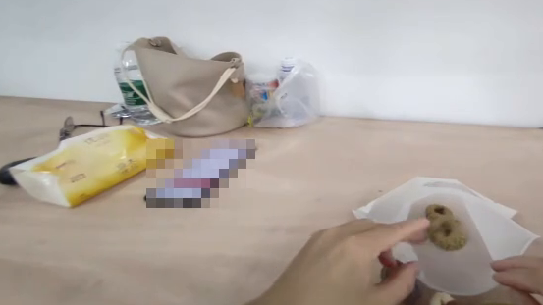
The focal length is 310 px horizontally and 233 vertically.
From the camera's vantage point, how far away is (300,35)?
22.32 inches

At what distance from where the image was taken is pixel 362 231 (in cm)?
23.0

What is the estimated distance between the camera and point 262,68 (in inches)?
25.09

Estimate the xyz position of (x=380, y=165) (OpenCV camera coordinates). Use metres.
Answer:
(0.163, 0.031, 0.476)

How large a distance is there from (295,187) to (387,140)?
0.195 meters

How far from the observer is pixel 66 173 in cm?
51.1

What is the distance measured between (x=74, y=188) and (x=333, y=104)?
422mm

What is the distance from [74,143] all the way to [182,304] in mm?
319

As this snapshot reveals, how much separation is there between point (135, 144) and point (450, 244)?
0.483 meters

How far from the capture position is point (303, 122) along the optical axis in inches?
24.60

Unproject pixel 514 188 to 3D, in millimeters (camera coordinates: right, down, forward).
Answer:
(330, 77, 389)

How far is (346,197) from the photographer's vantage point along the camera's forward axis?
0.434 m

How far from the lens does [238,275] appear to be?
376mm

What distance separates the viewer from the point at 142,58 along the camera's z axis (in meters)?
0.587

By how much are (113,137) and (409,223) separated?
1.534ft

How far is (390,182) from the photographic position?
441 millimetres

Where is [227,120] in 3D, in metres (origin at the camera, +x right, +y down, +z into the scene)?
(-0.083, -0.086, 0.658)
